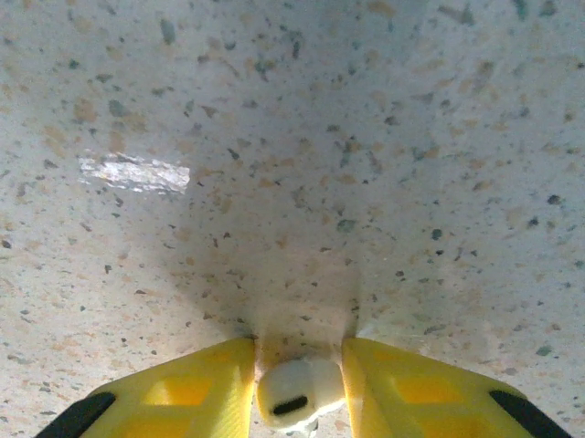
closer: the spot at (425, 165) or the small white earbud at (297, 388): spot at (425, 165)
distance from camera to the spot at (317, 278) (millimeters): 77
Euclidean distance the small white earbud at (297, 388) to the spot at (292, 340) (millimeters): 11
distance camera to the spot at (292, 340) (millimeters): 89
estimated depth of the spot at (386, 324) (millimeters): 84
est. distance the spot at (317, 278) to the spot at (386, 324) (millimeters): 21
